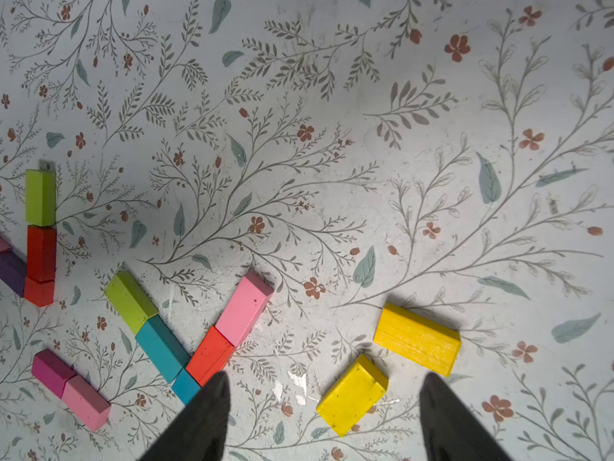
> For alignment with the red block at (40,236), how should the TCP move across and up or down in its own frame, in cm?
34.6 centimetres left, 9.3 centimetres down
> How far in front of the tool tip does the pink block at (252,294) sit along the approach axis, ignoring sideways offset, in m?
0.151 metres
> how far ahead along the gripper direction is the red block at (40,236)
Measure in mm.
247 millimetres
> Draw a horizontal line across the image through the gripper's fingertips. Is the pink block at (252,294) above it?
yes
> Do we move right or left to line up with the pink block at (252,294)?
left
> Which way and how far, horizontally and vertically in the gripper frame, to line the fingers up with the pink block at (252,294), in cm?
6.9 centimetres left, 9.2 centimetres down
